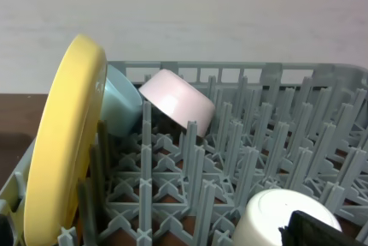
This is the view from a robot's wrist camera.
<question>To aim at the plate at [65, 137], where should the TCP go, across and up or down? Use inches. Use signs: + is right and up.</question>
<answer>[-1.9, 0.0]</answer>
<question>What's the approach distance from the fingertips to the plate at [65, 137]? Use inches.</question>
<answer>3.2</answer>
